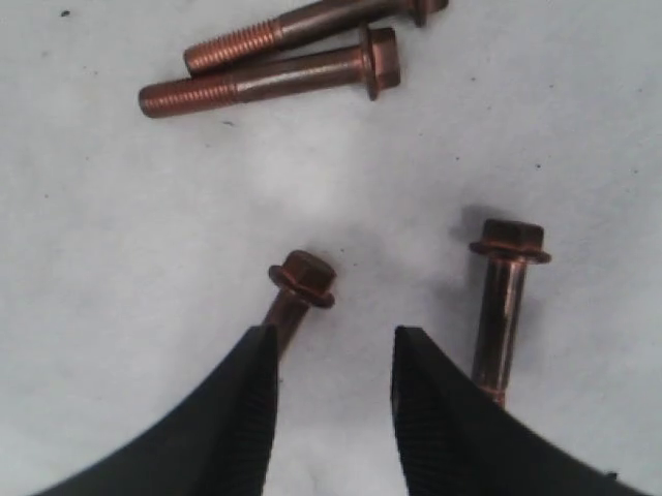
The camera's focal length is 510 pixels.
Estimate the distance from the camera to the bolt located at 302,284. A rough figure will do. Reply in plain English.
The distance from the camera to the bolt located at 302,284 is 0.14 meters.

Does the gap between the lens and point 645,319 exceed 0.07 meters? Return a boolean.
true

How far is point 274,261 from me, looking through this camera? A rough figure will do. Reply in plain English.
In camera coordinates, point 274,261 has a depth of 0.15 meters.

